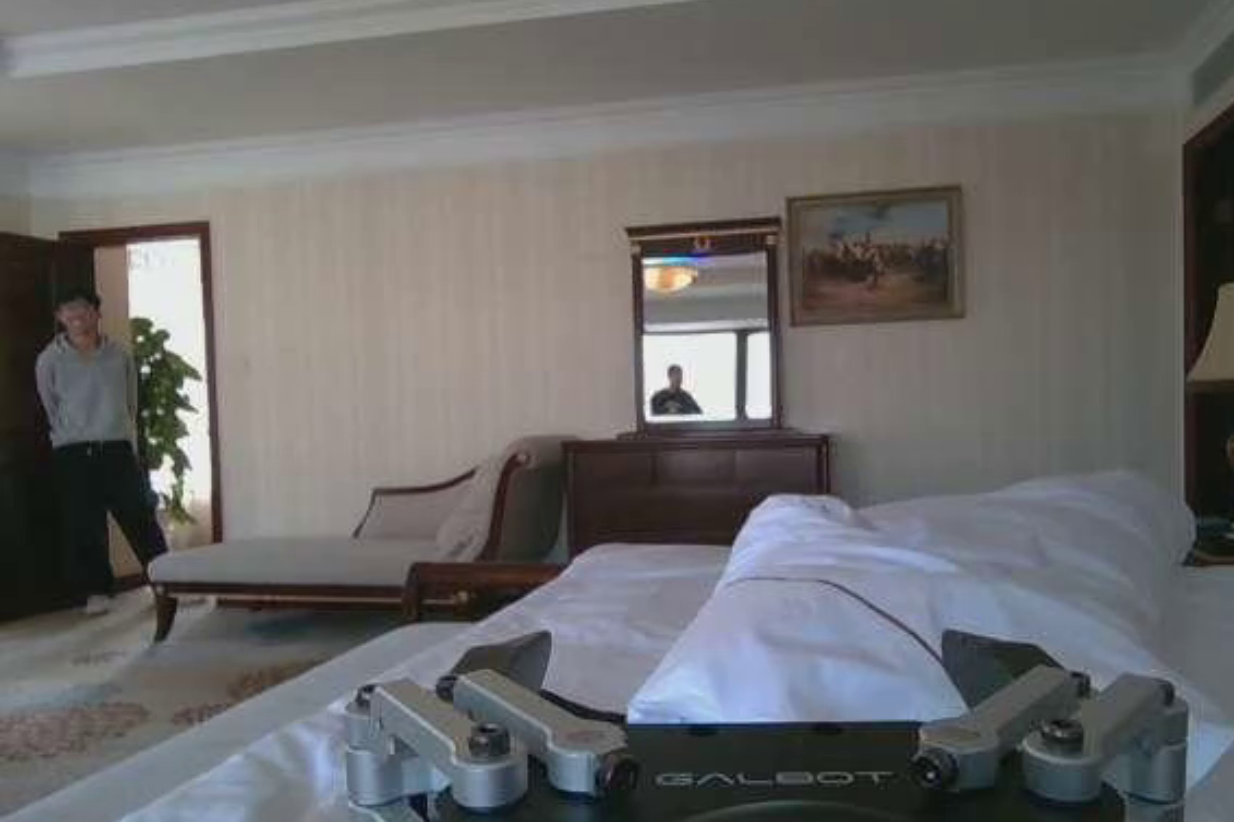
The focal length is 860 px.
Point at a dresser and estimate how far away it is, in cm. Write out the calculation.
Position in the image: (637, 489)
Opposite edges: (567, 497), (828, 479)
Span in the image = sqrt((828 - 567)^2 + (497 - 479)^2) = 262 px
Physical span: about 114.2 cm
Distance = focal length * physical span / span in the image = 860 * 114.2 / 262 = 374.9 cm
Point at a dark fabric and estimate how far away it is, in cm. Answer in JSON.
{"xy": [103, 482], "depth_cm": 454.5}
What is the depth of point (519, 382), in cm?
432.5
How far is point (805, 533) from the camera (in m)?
0.986
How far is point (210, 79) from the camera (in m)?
3.695
